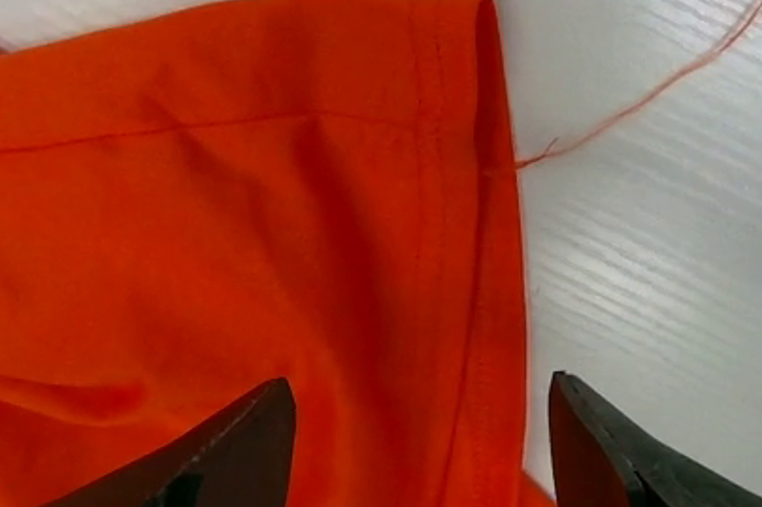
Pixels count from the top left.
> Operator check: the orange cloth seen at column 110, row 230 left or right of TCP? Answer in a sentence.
To reach the orange cloth seen at column 110, row 230, the hand has to go left.
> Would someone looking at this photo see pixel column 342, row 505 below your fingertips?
Yes.
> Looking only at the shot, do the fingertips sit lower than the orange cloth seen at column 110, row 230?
Yes.
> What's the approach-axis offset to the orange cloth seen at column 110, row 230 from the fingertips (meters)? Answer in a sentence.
Along the gripper's pointing direction, the orange cloth seen at column 110, row 230 lies ahead of the fingertips by 0.064 m.
